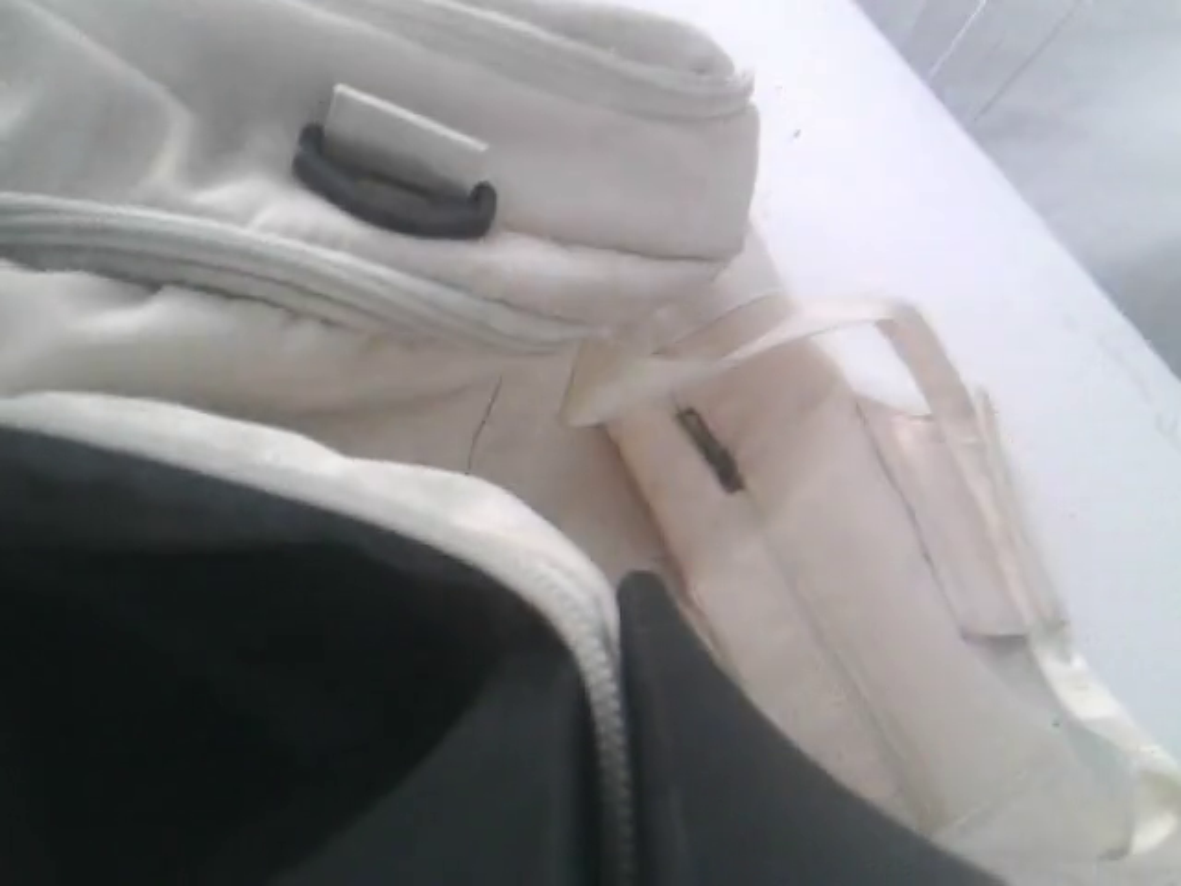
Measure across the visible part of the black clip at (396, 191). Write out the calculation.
Physical size ~ 4.8 cm
Opposite edges: (296, 157), (489, 224)
Apparent size = sqrt((489 - 296)**2 + (224 - 157)**2) = 204 px
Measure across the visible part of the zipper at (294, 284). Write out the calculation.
Physical size ~ 1.6 cm
Opposite edges: (290, 308), (303, 243)
Apparent size = sqrt((303 - 290)**2 + (308 - 243)**2) = 66 px
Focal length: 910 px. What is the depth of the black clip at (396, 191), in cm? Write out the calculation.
Distance from the camera = focal length * physical size / apparent size = 910 * 4.8 / 204 = 21.4 cm
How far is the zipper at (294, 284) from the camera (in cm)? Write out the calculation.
Distance from the camera = focal length * physical size / apparent size = 910 * 1.6 / 66 = 22.1 cm
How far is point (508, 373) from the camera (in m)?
0.326
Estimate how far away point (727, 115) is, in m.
0.271
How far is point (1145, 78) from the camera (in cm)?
52.0
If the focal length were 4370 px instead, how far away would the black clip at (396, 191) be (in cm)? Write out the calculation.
Distance from the camera = focal length * physical size / apparent size = 4370 * 4.8 / 204 = 102.8 cm
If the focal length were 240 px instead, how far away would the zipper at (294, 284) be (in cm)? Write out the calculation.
Distance from the camera = focal length * physical size / apparent size = 240 * 1.6 / 66 = 5.8 cm
